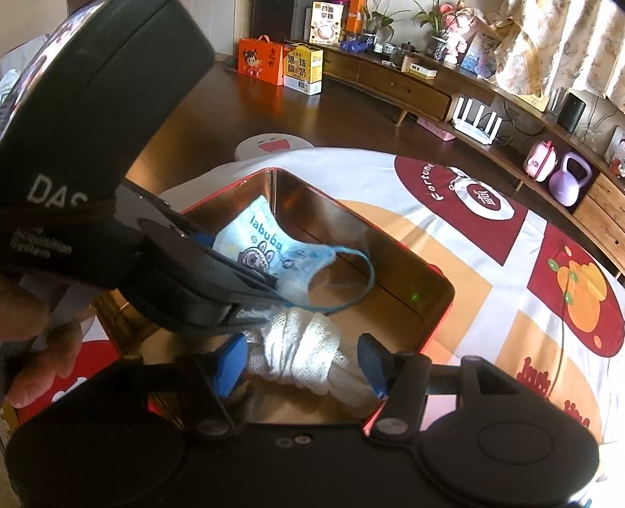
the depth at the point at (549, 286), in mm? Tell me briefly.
In camera coordinates, the point at (549, 286) has a depth of 292 millimeters.
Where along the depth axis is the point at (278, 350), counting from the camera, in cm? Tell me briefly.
The point at (278, 350) sits 13.6 centimeters from the camera.
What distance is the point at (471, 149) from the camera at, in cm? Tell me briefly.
Relative to the camera, the point at (471, 149) sits at a depth of 160.5 centimeters.
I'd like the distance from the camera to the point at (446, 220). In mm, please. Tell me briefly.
The point at (446, 220) sits 338 millimeters from the camera.
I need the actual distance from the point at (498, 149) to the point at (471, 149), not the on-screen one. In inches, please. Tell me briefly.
The straight-line distance between the point at (498, 149) and the point at (471, 149) is 9.7 inches.
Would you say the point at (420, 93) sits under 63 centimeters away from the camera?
no
